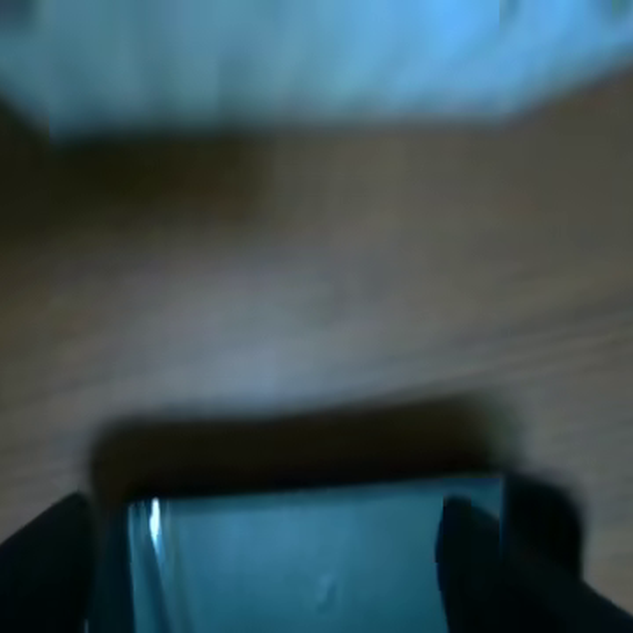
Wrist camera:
**How far must you still advance to be level with the rack @ (308, 53)?**
15 centimetres

**how far left right up down to get on the rack @ (308, 53)**
Right: 1 centimetre, up: 7 centimetres

